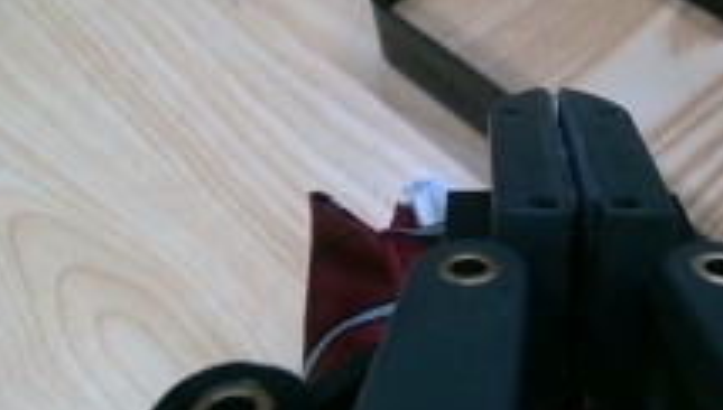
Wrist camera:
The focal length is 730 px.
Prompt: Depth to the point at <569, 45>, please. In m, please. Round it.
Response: 0.25m

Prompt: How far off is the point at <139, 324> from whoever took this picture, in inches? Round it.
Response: 9in

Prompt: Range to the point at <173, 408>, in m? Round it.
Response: 0.06m

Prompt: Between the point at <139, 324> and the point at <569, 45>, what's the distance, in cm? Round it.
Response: 16cm

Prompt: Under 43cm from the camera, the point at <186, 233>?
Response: Yes

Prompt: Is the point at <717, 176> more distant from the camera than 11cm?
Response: Yes

